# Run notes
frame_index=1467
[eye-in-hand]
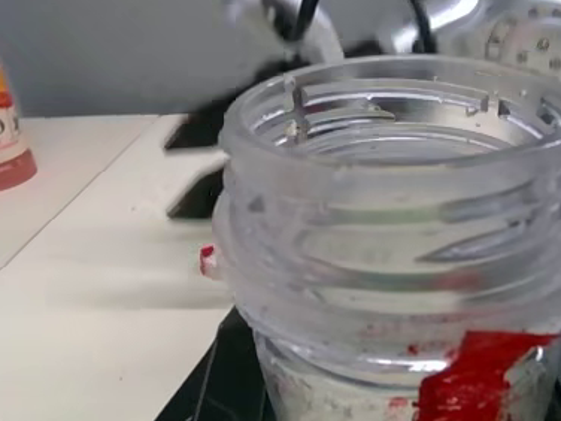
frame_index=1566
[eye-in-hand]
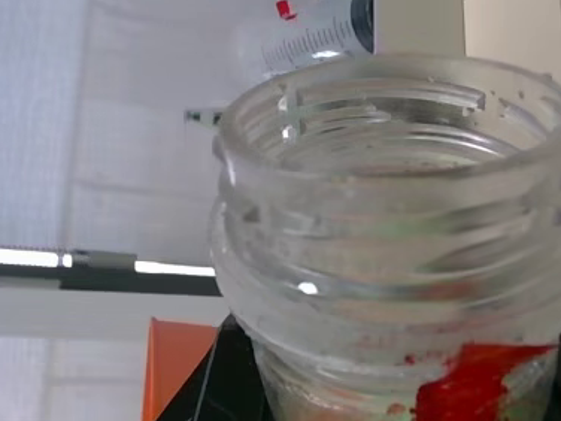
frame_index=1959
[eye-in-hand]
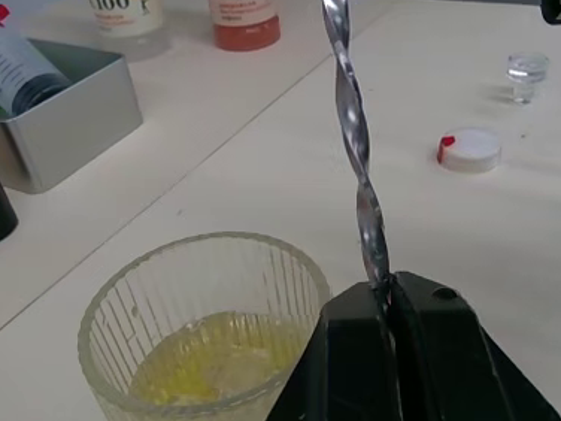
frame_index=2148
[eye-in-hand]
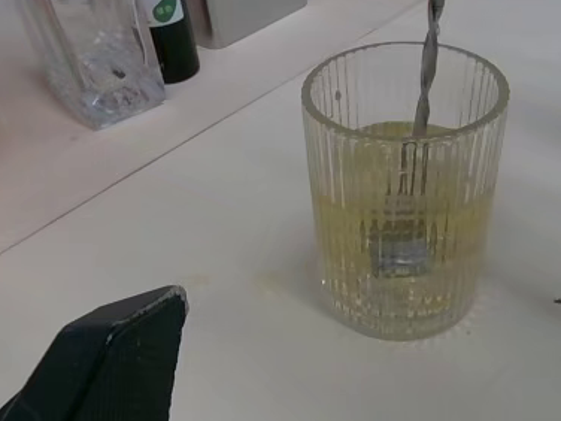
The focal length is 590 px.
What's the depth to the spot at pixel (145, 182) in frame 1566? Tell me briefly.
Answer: Close to 73.8 cm.
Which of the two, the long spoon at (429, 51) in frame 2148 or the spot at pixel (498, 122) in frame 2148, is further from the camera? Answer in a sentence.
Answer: The long spoon at (429, 51) in frame 2148 is deeper.
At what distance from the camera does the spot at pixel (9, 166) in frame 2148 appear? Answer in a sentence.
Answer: The spot at pixel (9, 166) in frame 2148 sits about 36.7 cm away.
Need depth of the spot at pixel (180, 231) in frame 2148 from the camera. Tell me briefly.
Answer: Maybe 29.9 cm.
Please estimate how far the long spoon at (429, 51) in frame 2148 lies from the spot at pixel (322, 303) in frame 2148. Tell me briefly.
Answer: Somewhere around 11.1 cm.
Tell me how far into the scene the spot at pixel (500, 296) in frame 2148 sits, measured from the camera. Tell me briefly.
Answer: About 24.0 cm.
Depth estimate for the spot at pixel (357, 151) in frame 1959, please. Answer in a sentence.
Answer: Its depth is about 10.7 cm.
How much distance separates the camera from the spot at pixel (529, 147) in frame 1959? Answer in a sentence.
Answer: I'd estimate 37.4 cm.
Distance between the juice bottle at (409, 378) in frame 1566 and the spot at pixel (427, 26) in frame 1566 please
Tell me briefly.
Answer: Straight line: 28.8 cm.
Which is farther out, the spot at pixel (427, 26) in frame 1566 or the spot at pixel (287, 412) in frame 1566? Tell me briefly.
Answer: Looks like the spot at pixel (427, 26) in frame 1566.
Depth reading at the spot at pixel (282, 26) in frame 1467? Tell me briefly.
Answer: Looks like 27.7 cm.
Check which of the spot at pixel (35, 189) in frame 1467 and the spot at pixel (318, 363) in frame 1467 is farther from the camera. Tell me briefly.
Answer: The spot at pixel (35, 189) in frame 1467, I'd say.
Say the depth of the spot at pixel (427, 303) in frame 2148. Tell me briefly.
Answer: Around 22.3 cm.
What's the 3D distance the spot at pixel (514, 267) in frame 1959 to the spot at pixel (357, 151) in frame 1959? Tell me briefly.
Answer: approx 21.2 cm
